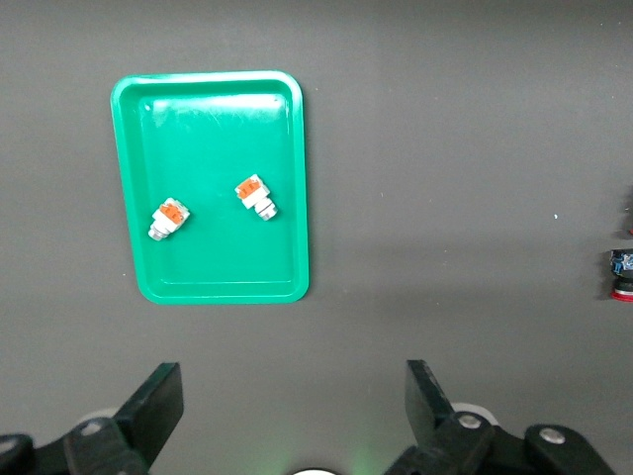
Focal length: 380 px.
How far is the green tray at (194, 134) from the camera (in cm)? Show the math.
True size: about 33.1 cm
Edges: (205, 73), (214, 303)
Size in the image = sqrt((214 - 205)^2 + (303 - 73)^2) = 230 px
Distance from the camera = focal length * true size / size in the image = 380 * 33.1 / 230 = 54.7 cm
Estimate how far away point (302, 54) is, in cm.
52.6
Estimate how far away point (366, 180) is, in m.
0.566
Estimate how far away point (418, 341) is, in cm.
62.6
